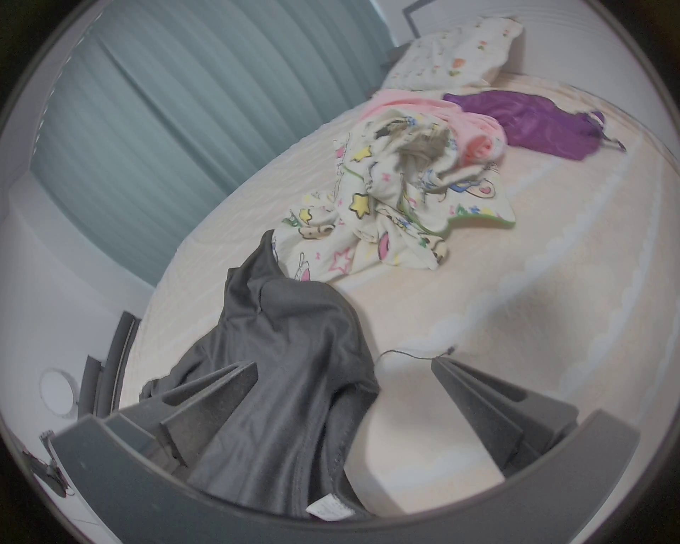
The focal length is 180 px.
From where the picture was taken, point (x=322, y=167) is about 38.9 centimeters away.
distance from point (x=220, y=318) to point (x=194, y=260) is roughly 47.9 centimeters
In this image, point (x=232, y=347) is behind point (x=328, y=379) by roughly 6.7 centimeters.
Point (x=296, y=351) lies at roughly 14.7 centimeters from the camera.
